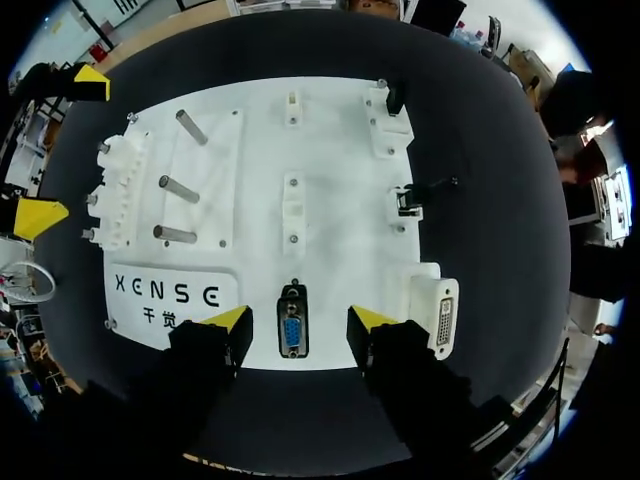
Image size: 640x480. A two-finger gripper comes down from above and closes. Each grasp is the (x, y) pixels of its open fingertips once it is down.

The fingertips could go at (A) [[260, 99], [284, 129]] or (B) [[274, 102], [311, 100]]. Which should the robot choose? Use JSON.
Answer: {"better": "B", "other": "slips"}

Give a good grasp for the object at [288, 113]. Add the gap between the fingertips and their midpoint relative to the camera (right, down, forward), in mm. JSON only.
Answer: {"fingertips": [[274, 110], [315, 110]], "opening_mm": 35, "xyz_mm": [-11, -104, 156]}

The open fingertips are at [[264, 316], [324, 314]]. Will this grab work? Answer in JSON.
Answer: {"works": true}

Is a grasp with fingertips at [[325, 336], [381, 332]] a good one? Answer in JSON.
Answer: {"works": false, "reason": "misses"}

